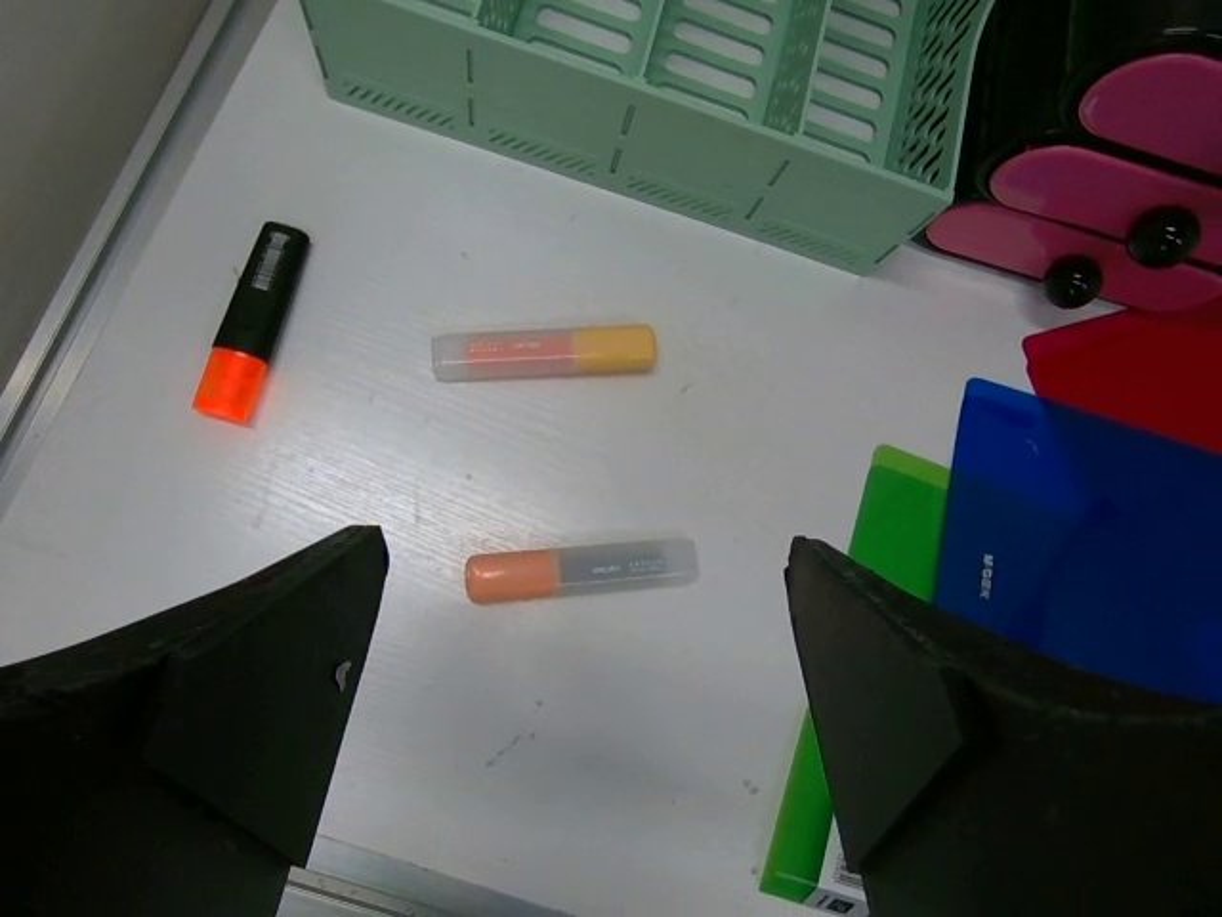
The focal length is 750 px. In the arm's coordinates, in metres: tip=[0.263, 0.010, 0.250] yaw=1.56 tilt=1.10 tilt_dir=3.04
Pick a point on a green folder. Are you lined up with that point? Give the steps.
Green folder: at (898, 533)
Spot straight below the gripper: (517, 593)
Offset right in the image ≈ 0.212 m
Offset up in the image ≈ 0.035 m
Image right, in the arm's axes = (cos(yaw), sin(yaw)) = (cos(1.56), sin(1.56)) = (0.011, 1.000)
Image up, in the arm's axes = (-sin(yaw), cos(yaw)) = (-1.000, 0.011)
Move = offset right × image right + offset up × image up = 0.212 × (0.011, 1.000) + 0.035 × (-1.000, 0.011) = (-0.033, 0.212) m
Target = tip + move = (0.263, 0.010) + (-0.033, 0.212) = (0.230, 0.222) m
Length of the move = √((-0.033)² + 0.212²) = 0.215 m
Lined up (within 0.02 m)? 0.215 ≥ 0.02, so no
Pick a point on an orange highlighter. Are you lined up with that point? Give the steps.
Orange highlighter: at (617, 348)
Spot straight below the gripper: (517, 593)
Offset right in the image ≈ 0.049 m
Offset up in the image ≈ 0.129 m
Image right, in the arm's axes = (cos(yaw), sin(yaw)) = (cos(1.56), sin(1.56)) = (0.011, 1.000)
Image up, in the arm's axes = (-sin(yaw), cos(yaw)) = (-1.000, 0.011)
Move = offset right × image right + offset up × image up = 0.049 × (0.011, 1.000) + 0.129 × (-1.000, 0.011) = (-0.128, 0.050) m
Target = tip + move = (0.263, 0.010) + (-0.128, 0.050) = (0.135, 0.060) m
Length of the move = √((-0.128)² + 0.050²) = 0.137 m
Lined up (within 0.02 m)? 0.137 ≥ 0.02, so no
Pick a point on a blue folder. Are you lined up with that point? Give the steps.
Blue folder: at (1083, 516)
Spot straight below the gripper: (517, 593)
Offset right in the image ≈ 0.330 m
Offset up in the image ≈ 0.049 m
Image right, in the arm's axes = (cos(yaw), sin(yaw)) = (cos(1.56), sin(1.56)) = (0.011, 1.000)
Image up, in the arm's axes = (-sin(yaw), cos(yaw)) = (-1.000, 0.011)
Move = offset right × image right + offset up × image up = 0.330 × (0.011, 1.000) + 0.049 × (-1.000, 0.011) = (-0.045, 0.331) m
Target = tip + move = (0.263, 0.010) + (-0.045, 0.331) = (0.218, 0.341) m
Length of the move = √((-0.045)² + 0.331²) = 0.334 m
Lined up (within 0.02 m)? 0.334 ≥ 0.02, so no
